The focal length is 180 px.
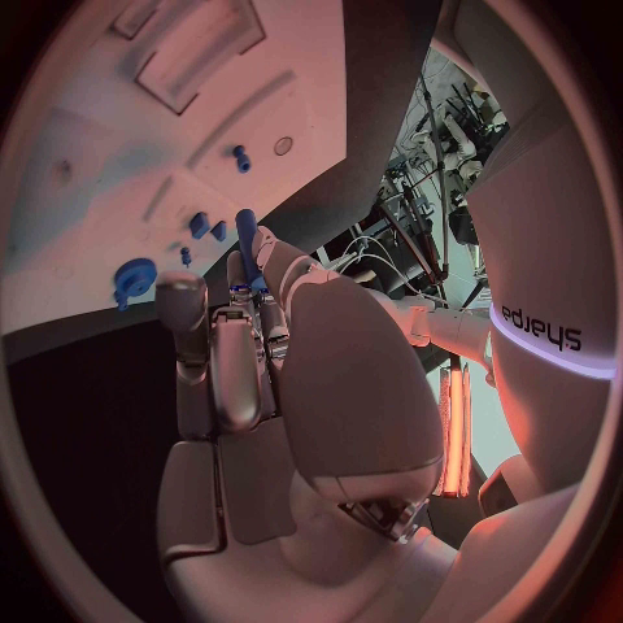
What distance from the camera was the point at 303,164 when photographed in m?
0.207

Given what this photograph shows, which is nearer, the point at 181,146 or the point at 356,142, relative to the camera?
the point at 181,146

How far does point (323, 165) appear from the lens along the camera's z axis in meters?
0.234

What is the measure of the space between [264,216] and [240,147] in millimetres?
145

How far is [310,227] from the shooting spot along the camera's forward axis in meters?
0.450

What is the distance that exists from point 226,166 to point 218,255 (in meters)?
0.173

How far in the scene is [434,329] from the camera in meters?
0.382

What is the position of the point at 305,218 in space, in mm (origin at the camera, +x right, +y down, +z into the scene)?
(-3, -168, 380)

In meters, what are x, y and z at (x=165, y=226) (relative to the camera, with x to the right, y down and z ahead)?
(-0.162, -0.077, 0.153)

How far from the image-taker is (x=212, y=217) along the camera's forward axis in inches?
7.56

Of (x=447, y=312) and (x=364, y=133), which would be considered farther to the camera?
(x=447, y=312)

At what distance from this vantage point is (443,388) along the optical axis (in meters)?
0.517

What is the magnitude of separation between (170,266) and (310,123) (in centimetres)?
25.0

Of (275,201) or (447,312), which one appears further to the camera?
(447,312)

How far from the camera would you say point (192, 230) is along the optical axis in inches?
6.77

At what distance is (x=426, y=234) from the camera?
0.578 m

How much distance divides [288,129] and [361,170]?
0.729 feet

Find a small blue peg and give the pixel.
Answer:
(248,248)
